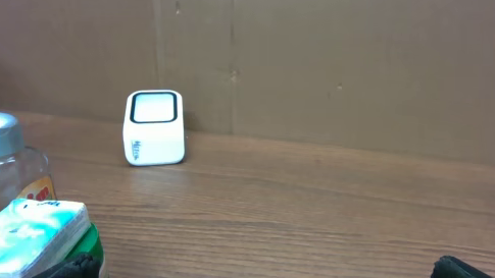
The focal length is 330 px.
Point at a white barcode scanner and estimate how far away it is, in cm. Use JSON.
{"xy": [152, 126], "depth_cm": 50.8}
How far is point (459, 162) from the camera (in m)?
0.588
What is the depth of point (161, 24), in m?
0.588
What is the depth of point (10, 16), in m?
0.637
